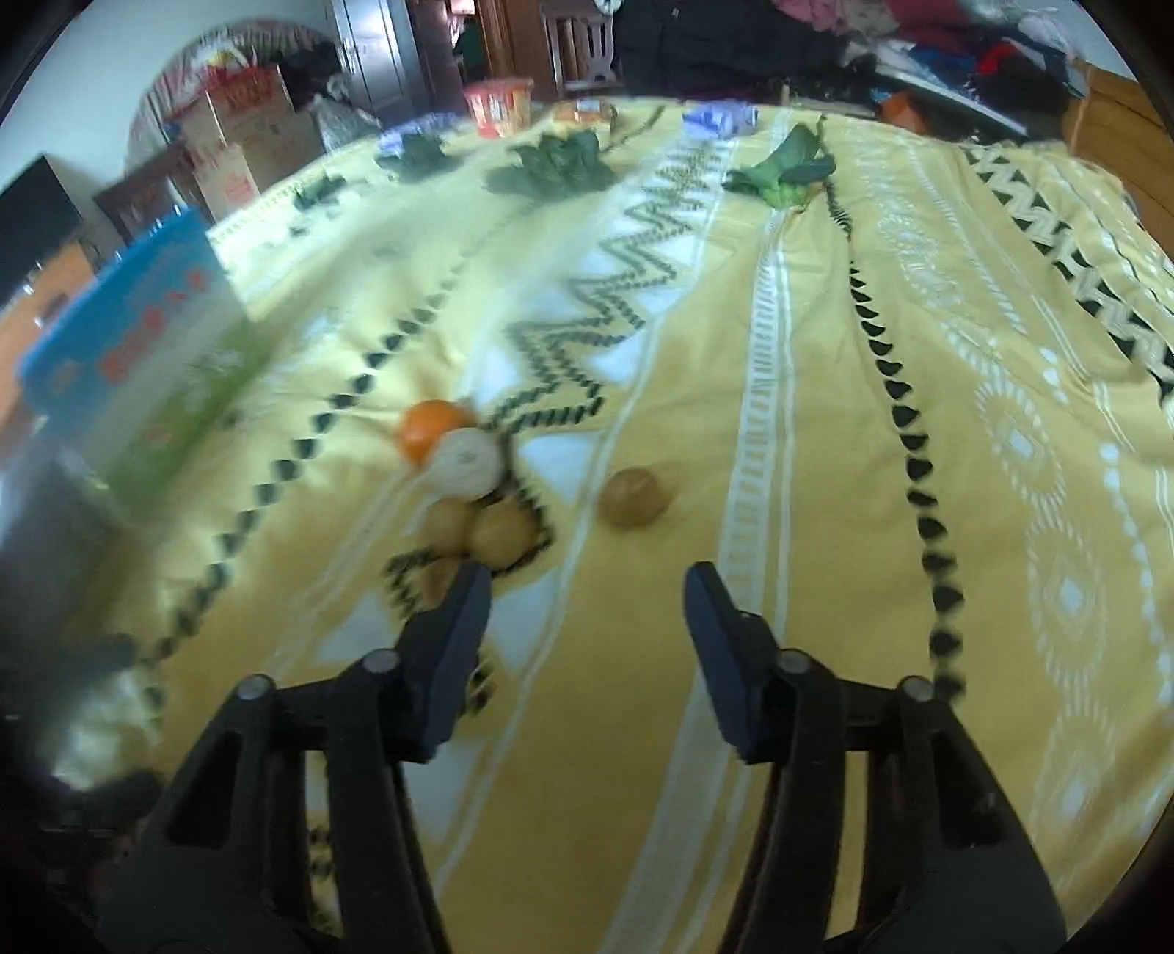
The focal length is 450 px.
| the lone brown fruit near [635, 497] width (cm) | 2.7 |
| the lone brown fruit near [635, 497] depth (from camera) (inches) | 6.6 |
